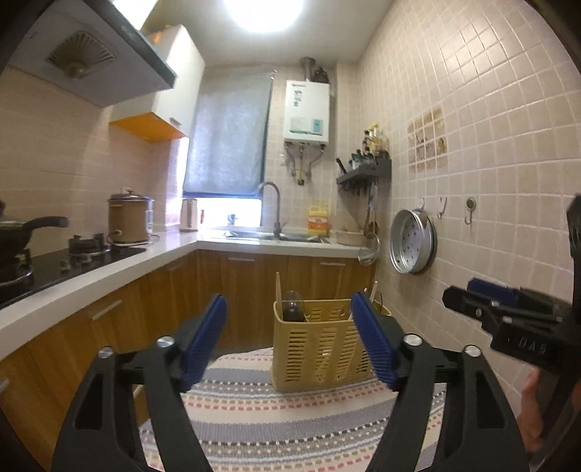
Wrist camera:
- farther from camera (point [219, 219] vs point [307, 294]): point [219, 219]
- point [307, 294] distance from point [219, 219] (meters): 0.98
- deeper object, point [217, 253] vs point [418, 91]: point [217, 253]
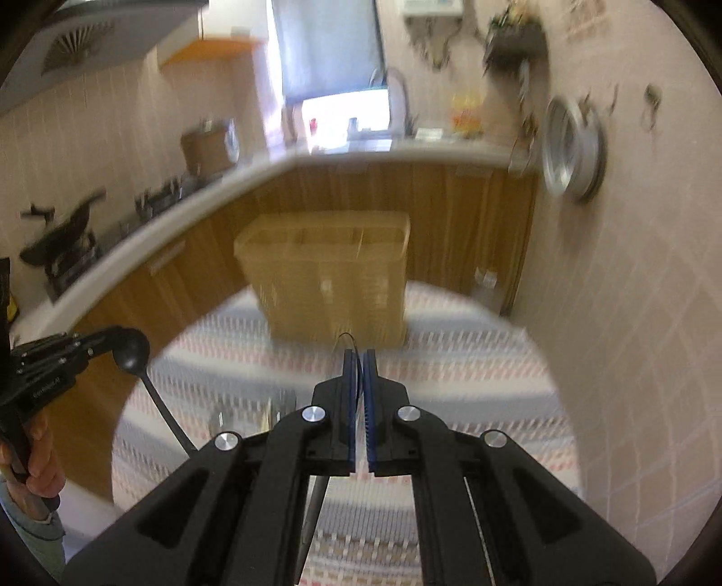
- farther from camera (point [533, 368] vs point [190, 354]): point [190, 354]
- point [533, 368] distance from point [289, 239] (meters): 0.35
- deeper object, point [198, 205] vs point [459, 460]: point [198, 205]
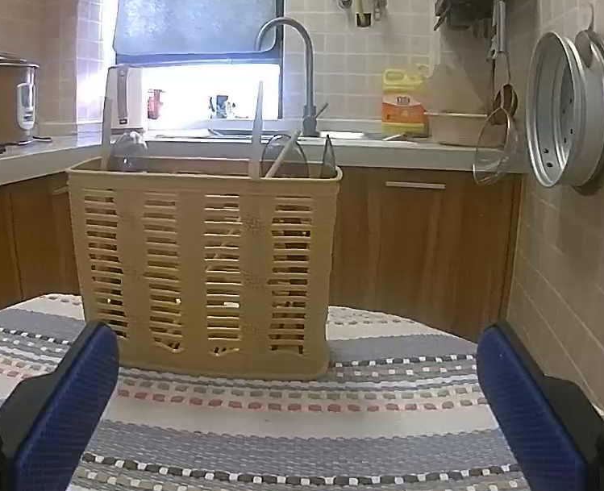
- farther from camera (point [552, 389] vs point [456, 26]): point [456, 26]
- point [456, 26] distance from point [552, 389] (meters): 1.47
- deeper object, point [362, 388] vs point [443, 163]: point [443, 163]
